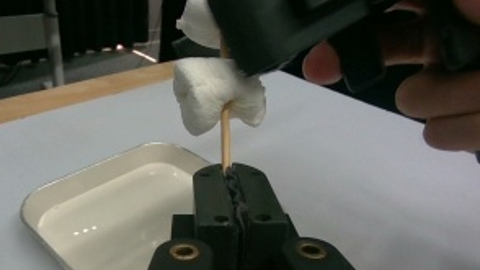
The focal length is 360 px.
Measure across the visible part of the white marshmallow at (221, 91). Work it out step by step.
Physical span ≈ 2.2 cm
Edges: (176, 99), (262, 85)
Apparent span = √((262 − 176)² + (99 − 85)²) = 87 px
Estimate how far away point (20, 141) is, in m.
0.34
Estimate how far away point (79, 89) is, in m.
0.48
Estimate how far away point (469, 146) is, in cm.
14.5
